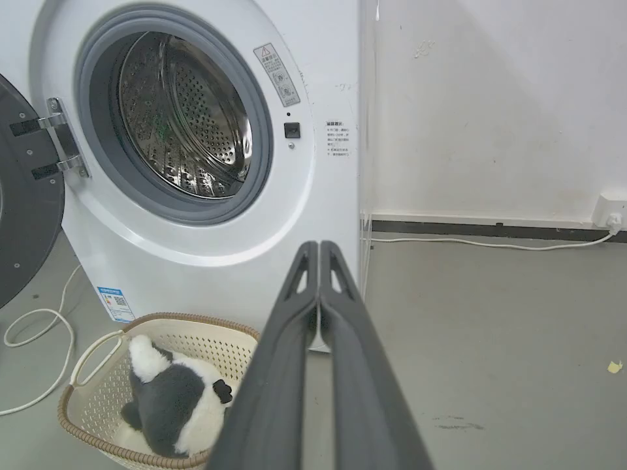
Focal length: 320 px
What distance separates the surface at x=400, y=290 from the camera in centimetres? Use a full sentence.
Measured from the camera, the surface at x=400, y=290 is 86.6 cm away.

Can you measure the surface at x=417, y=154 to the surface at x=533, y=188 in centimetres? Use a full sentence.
The Euclidean distance from the surface at x=417, y=154 to the surface at x=533, y=188 measures 35.3 cm.

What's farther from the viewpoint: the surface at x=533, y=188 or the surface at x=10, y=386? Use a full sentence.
Ranking the surface at x=533, y=188 and the surface at x=10, y=386 by depth, the farther comes out as the surface at x=533, y=188.

